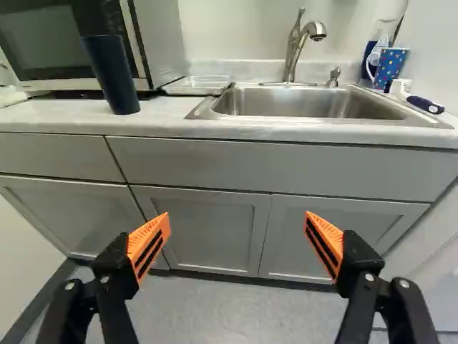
<question>So how far away from us is the blue patterned cup in this picture? In mm, please. Return JSON.</question>
<answer>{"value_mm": 605}</answer>
<question>Not the length, the width: how wide is the tall dark tumbler? In mm, please. Return JSON.</question>
<answer>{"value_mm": 77}</answer>
<question>Which is nearer to the camera, would you say: the tap at (313,30) or the tall dark tumbler? Return JSON.</question>
<answer>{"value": "tall dark tumbler"}</answer>
